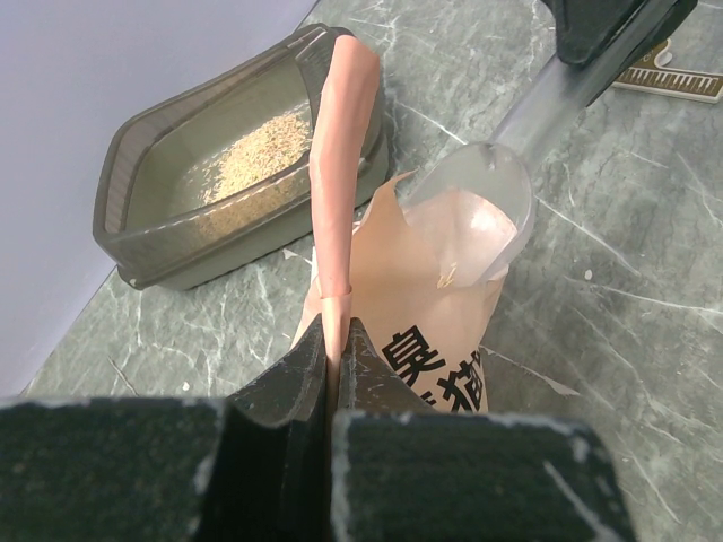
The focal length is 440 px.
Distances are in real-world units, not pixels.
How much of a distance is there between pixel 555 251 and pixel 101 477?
36.2 centimetres

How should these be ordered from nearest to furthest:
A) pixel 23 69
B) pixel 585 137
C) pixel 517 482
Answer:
1. pixel 517 482
2. pixel 585 137
3. pixel 23 69

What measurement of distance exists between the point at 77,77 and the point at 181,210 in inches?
7.98

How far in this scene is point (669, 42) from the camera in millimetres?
369

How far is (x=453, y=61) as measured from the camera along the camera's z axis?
50.7cm

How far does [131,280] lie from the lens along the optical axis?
487mm

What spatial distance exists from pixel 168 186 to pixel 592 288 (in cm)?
55.9

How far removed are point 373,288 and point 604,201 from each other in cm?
26.6

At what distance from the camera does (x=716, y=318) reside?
278mm

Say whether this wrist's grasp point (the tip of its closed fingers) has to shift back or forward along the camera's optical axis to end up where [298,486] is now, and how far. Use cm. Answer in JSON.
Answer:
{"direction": "back", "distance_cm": 9.1}

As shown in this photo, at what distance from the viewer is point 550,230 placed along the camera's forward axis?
35.6cm

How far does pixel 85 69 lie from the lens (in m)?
0.555

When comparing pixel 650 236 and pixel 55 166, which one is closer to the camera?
pixel 650 236

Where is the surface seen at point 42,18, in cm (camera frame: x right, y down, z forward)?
(-36.9, -29.7, 50.9)

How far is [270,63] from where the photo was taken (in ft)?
1.802

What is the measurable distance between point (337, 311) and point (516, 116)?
14.4 centimetres

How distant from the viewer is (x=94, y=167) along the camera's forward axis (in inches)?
23.66

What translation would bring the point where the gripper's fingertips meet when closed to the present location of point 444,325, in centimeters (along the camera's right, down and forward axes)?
(4.2, 0.5, 4.1)

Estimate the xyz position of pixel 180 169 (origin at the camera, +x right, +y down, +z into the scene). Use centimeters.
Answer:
(-26.2, -15.2, 64.1)

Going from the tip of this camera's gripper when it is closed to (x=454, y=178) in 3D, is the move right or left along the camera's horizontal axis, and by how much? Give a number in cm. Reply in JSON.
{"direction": "right", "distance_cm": 5.3}

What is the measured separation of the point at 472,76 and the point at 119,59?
18.04 inches

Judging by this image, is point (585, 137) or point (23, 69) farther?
point (23, 69)

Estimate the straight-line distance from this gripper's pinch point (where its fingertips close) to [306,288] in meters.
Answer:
0.305

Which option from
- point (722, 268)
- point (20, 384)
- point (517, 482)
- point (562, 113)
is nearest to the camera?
point (517, 482)

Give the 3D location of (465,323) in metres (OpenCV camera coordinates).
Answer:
(0.047, 0.022, 0.196)

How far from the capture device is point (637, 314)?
30.0 cm
